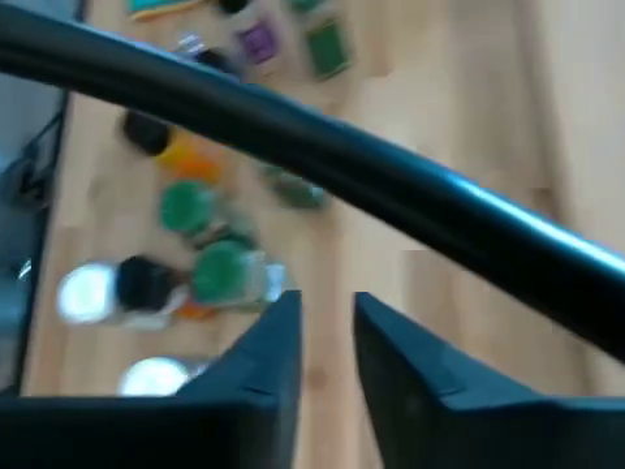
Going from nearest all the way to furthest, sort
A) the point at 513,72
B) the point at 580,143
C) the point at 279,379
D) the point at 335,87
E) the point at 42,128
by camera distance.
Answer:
1. the point at 279,379
2. the point at 580,143
3. the point at 513,72
4. the point at 335,87
5. the point at 42,128

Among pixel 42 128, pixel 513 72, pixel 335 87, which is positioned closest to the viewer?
pixel 513 72

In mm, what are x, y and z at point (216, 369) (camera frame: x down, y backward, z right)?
(21, -65, -15)

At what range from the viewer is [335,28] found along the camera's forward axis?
39.0 centimetres

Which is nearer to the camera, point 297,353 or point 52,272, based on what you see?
point 297,353

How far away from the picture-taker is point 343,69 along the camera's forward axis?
445 mm

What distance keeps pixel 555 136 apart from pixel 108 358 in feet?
1.481

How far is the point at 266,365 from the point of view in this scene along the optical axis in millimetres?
66

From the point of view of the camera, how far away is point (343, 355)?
36.7 centimetres

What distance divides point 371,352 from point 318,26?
14.39 inches

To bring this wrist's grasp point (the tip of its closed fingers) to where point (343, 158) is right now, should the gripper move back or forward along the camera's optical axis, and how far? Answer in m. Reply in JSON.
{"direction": "back", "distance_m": 0.057}

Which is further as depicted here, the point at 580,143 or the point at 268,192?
the point at 268,192

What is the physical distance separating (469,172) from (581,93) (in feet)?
0.326

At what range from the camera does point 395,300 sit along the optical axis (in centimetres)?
37.2

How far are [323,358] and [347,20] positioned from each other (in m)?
0.355

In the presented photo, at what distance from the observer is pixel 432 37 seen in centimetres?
43.0

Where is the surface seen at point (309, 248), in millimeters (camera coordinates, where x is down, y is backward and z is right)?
(13, -401, -4)

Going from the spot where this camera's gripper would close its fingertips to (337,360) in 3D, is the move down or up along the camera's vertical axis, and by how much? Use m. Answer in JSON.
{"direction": "down", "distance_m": 0.090}

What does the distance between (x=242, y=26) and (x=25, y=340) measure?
1.351ft

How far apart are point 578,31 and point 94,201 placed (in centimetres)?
50.0

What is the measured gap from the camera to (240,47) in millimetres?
426

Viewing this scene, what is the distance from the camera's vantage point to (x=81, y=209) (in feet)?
1.570

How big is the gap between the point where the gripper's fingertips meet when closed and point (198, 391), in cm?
5.6

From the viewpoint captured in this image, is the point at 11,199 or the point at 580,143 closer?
the point at 580,143

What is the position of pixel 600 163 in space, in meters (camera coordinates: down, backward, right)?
(-0.052, -0.319, 0.209)

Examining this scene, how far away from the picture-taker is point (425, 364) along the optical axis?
0.224ft

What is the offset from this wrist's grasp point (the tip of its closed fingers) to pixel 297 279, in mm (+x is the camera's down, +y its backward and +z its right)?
(23, -285, -18)
